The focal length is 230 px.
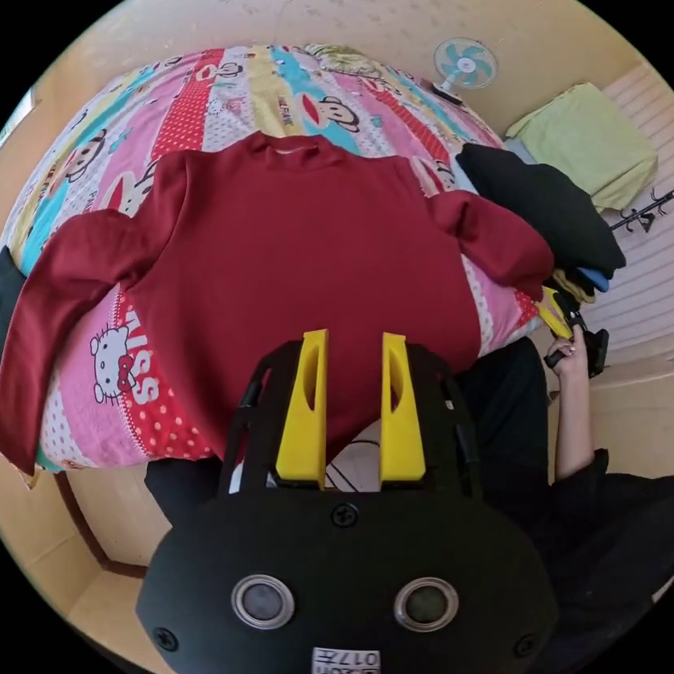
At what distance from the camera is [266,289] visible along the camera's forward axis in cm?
26.6

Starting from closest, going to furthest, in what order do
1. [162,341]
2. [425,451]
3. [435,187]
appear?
[425,451]
[162,341]
[435,187]

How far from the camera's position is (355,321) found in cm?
29.6

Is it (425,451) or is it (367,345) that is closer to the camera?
(425,451)

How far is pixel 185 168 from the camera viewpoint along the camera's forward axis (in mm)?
251

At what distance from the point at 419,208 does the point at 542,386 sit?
49.6 cm

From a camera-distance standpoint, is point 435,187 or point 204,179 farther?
point 435,187

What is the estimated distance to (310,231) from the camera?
0.303 m

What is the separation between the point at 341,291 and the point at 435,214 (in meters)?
0.261

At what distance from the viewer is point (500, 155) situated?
1.214 feet

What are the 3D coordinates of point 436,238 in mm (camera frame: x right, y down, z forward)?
(175, -177, 360)

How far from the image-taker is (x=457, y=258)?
36.1 cm

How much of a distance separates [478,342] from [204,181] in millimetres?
527

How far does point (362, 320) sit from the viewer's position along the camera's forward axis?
0.300 meters

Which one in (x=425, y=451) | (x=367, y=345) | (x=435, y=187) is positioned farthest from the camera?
(x=435, y=187)

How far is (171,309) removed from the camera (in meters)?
0.221

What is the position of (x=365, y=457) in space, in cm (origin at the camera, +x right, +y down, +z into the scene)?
(12.8, 58.1, 99.8)

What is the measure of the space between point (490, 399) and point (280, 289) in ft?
1.663

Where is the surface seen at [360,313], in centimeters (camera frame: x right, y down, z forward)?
(3.1, -3.1, 30.0)

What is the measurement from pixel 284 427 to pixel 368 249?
0.304 metres

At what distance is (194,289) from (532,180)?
74.9 centimetres

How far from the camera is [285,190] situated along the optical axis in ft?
1.018
